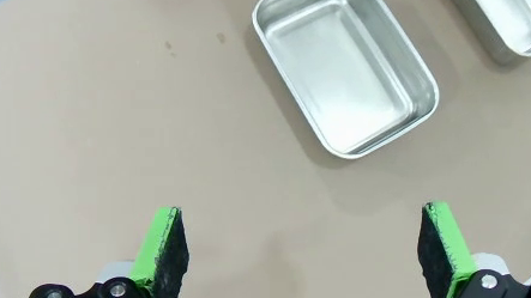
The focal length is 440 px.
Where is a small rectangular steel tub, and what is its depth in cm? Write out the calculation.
Pixel: (351, 68)
Edge pixels: (290, 90), (398, 25)
Size in the image = √((398 − 290)² + (90 − 25)²) = 126 px
True size ≈ 13.0 cm
Distance from the camera = focal length × true size / size in the image = 440 × 13.0 / 126 = 45.4 cm
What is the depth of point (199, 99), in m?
0.444
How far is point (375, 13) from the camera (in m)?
0.451
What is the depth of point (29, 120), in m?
0.428
